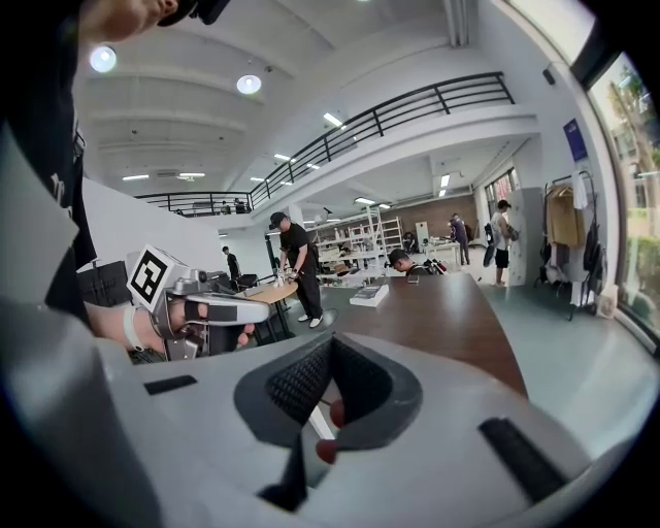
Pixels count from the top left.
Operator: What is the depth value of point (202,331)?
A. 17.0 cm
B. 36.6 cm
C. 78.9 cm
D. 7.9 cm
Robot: A
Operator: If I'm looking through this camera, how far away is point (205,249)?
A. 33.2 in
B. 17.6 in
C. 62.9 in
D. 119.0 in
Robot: D
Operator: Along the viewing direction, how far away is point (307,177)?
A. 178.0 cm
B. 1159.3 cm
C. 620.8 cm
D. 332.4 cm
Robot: D
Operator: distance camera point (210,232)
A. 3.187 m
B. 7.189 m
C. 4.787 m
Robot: A
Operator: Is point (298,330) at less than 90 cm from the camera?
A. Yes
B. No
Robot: B
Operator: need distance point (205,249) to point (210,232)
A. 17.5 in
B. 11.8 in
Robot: A
